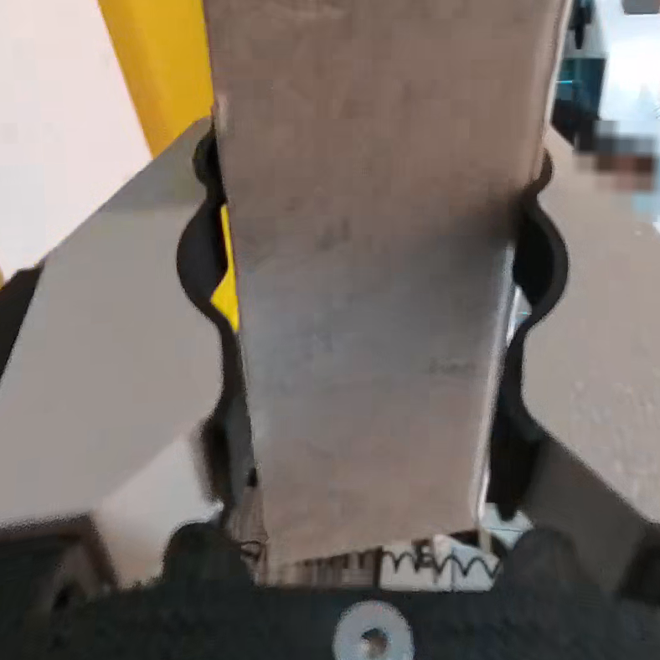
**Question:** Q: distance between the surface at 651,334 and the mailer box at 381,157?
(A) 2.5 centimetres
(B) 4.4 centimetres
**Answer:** B

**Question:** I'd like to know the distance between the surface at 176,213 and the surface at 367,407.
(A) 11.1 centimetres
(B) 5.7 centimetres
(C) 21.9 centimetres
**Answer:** B

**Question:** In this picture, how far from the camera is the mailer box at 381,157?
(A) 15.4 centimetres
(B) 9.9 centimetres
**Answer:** B

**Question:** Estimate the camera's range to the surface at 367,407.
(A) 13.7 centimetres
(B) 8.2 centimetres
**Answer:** A

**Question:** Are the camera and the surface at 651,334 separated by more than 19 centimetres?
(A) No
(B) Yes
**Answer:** A

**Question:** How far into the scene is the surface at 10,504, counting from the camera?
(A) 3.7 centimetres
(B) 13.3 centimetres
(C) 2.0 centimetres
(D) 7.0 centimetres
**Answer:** D

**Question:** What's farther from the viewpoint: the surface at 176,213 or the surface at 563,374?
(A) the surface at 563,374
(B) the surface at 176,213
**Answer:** B

